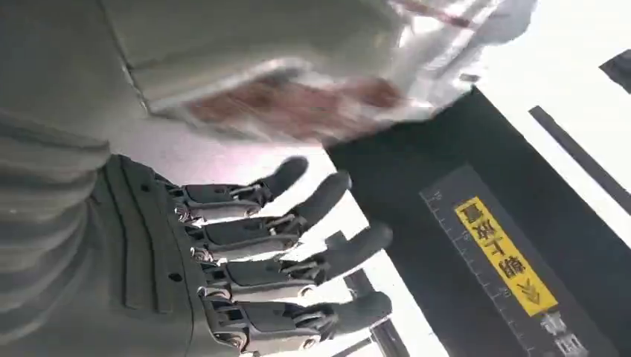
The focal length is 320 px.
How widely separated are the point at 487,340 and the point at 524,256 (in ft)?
0.218

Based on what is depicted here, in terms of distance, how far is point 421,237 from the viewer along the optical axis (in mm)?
264

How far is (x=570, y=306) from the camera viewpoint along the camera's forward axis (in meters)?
0.217

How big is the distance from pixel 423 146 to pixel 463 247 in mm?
91

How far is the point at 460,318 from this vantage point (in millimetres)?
241

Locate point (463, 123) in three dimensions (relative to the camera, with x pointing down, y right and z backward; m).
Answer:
(-0.049, 0.125, -0.274)

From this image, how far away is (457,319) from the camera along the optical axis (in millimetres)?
241

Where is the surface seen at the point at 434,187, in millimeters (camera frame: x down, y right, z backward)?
(6, 98, -269)

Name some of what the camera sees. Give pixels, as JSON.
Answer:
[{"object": "parcel", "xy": [298, 97]}]

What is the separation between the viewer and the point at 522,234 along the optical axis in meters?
0.238

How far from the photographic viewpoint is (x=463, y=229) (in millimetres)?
253

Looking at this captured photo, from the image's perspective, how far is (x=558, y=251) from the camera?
0.747ft

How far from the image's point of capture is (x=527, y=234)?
23.7 cm

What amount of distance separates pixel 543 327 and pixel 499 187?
102mm

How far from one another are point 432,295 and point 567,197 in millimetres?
124
